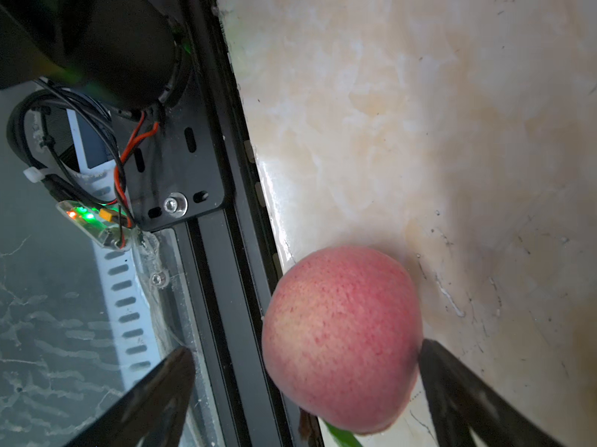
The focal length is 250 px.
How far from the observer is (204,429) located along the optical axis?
17.8 centimetres

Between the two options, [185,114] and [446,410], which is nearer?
[446,410]

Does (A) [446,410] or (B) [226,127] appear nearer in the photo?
(A) [446,410]

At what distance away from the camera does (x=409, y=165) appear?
0.14 meters

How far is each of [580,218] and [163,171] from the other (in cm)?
24.3

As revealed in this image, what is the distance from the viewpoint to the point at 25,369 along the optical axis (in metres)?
0.21

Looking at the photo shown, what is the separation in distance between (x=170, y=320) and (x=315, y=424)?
11.6cm

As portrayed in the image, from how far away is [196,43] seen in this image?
16.8 centimetres

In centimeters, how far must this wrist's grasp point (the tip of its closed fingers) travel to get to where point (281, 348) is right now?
1.1

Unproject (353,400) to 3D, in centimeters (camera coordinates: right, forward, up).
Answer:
(1.9, 8.8, -5.7)

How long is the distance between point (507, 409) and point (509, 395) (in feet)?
0.35

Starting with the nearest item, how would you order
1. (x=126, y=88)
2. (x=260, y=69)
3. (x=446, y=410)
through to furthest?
(x=446, y=410)
(x=126, y=88)
(x=260, y=69)

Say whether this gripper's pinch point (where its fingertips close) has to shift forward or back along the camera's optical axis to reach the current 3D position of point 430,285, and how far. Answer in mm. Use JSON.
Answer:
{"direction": "forward", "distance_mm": 47}

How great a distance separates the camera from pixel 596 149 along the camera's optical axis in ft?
0.40

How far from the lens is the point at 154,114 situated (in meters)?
0.16

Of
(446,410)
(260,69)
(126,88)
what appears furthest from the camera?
(260,69)

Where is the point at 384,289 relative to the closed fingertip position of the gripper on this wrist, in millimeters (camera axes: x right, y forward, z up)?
(30, 0, 24)

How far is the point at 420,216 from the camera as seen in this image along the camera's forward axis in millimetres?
144

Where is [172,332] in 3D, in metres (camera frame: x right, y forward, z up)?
(-0.087, 0.179, -0.070)

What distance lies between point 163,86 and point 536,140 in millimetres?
213

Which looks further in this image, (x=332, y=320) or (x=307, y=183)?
(x=307, y=183)

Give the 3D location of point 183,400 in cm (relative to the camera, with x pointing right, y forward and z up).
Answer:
(-4.0, 9.1, -5.8)

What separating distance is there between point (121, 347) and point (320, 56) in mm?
234

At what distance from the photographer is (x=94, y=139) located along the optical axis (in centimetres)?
19.3

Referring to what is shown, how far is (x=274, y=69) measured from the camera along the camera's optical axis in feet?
0.52

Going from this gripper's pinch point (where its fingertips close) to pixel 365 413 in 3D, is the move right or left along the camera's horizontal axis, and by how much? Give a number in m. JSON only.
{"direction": "right", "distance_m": 0.020}

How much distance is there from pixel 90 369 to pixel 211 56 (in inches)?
9.10
